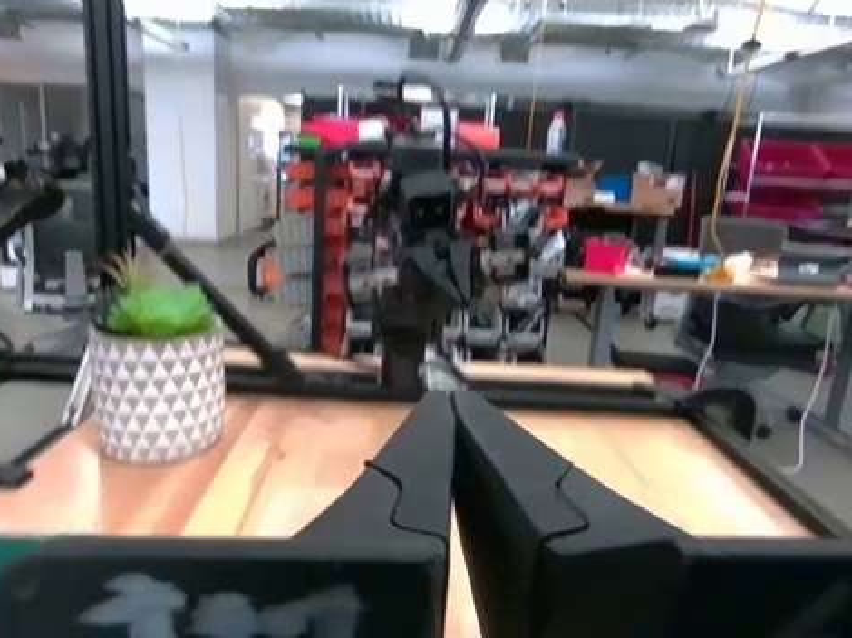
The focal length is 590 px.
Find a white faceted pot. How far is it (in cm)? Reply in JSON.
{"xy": [160, 376], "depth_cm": 56.2}
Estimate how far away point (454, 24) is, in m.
4.857
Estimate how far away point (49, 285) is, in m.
3.224
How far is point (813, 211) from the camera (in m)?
4.078
